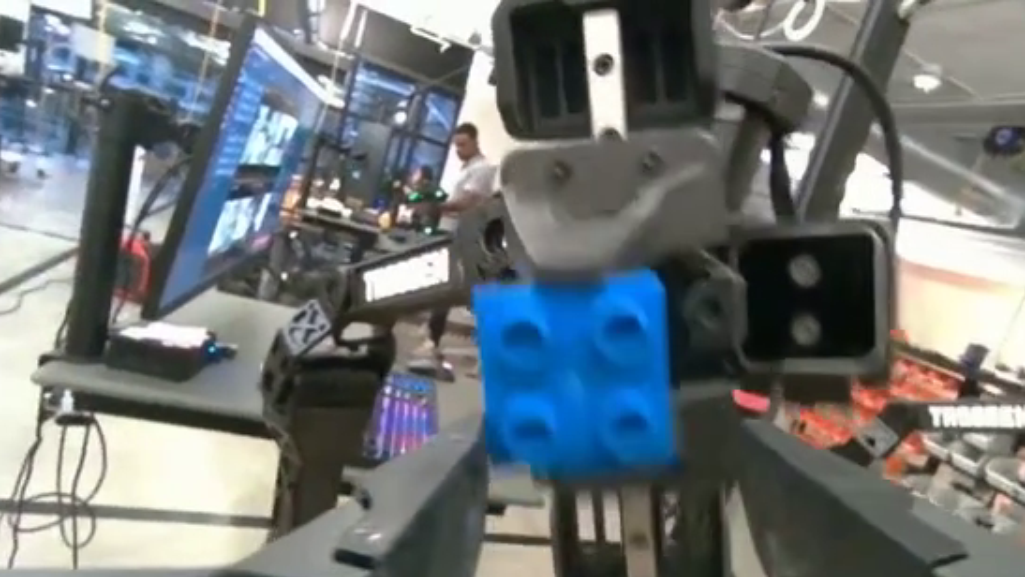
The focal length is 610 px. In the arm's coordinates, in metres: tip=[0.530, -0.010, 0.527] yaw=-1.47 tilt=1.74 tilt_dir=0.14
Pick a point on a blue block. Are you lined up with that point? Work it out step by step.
Blue block: pixel (570, 336)
Where the gripper would land if it went straight down: (621, 448)
Gap right in the image: about -0.013 m
Gap up in the image: about -0.004 m
Image right, in the arm's axes = (cos(yaw), sin(yaw)) = (cos(-1.47), sin(-1.47)) = (0.101, -0.995)
Image up, in the arm's axes = (-sin(yaw), cos(yaw)) = (0.995, 0.101)
Move = gap right * image right + gap up * image up = -0.013 * (0.101, -0.995) + (-0.004) * (0.995, 0.101) = (-0.005, 0.013) m
Goal = tip + move = (0.530, -0.010) + (-0.005, 0.013) = (0.525, 0.003) m
Length of the move = sqrt((-0.005)^2 + 0.013^2) = 0.014 m
Lined up (within 0.02 m)? 0.014 < 0.02, so yes
